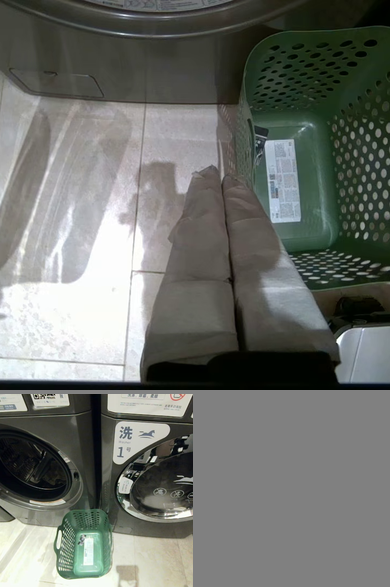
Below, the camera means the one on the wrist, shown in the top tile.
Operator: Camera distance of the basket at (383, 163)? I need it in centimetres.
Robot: Roughly 62.4 centimetres.
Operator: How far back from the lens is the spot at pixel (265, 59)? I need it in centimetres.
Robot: Looks like 57.2 centimetres.
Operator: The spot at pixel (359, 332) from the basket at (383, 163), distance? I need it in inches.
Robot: I'd say 11.5 inches.
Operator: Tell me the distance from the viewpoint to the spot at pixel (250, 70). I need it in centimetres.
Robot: Close to 56.2 centimetres.
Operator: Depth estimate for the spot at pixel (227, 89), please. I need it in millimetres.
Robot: The camera is 722 millimetres from the spot at pixel (227, 89).
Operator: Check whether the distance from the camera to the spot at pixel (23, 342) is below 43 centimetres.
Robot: no
